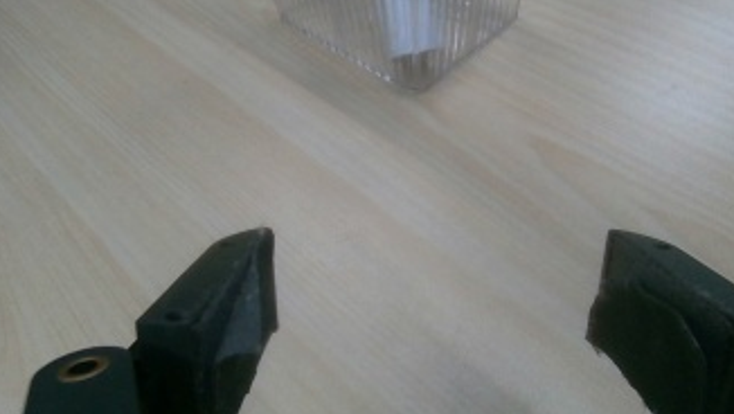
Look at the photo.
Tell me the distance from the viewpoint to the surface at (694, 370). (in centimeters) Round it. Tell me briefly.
The surface at (694, 370) has a depth from the camera of 7 cm.
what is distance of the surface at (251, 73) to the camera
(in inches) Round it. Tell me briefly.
Along the camera's viewing axis, the surface at (251, 73) is 9 in out.
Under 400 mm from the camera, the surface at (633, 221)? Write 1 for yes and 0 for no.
1
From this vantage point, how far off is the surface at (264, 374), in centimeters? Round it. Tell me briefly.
The range from the camera to the surface at (264, 374) is 15 cm.
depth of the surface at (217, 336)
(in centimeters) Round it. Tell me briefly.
The distance from the camera to the surface at (217, 336) is 7 cm.
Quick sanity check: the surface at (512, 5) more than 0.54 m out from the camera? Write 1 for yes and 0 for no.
0
